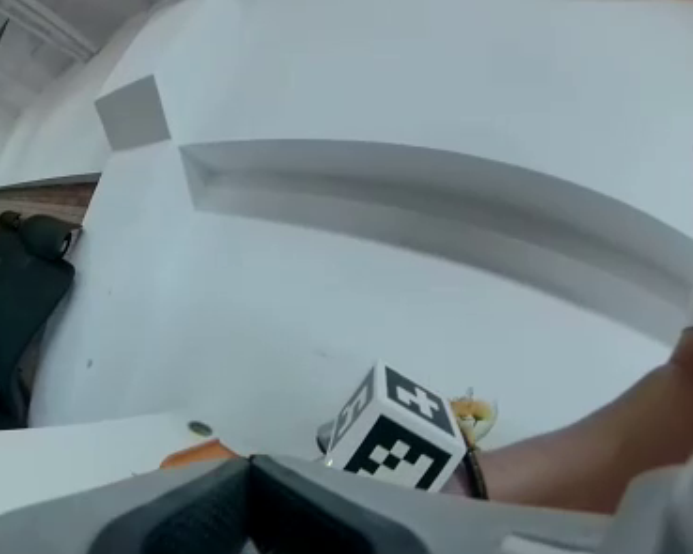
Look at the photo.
- the point at (372, 432) distance from lens (millimetres): 157
- the point at (494, 440) distance from lens (millimetres): 533
- the point at (367, 348) distance from lens (millimetres): 635
- the point at (237, 329) distance from lens (millimetres): 709
- the point at (431, 215) distance from lens (millimetres): 695
- the point at (415, 477) distance from lens (millimetres): 153
